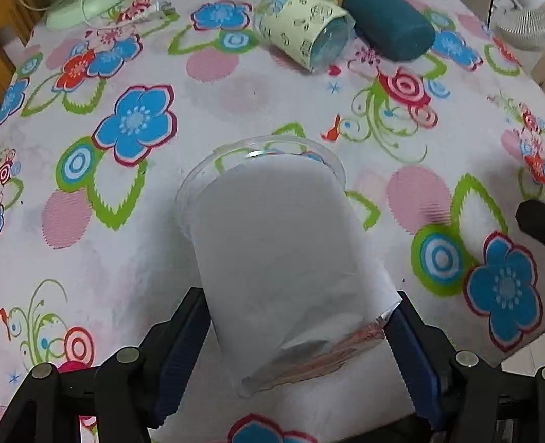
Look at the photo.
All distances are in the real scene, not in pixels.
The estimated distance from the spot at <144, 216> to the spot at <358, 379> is 189mm.
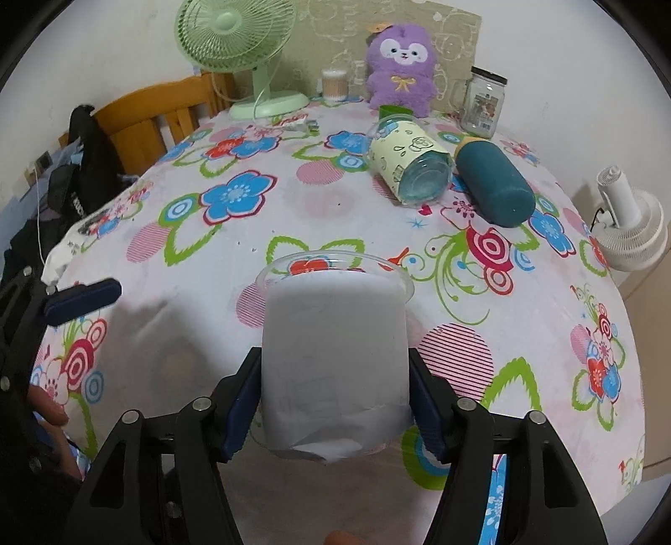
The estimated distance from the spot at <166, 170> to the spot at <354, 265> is 327mm.
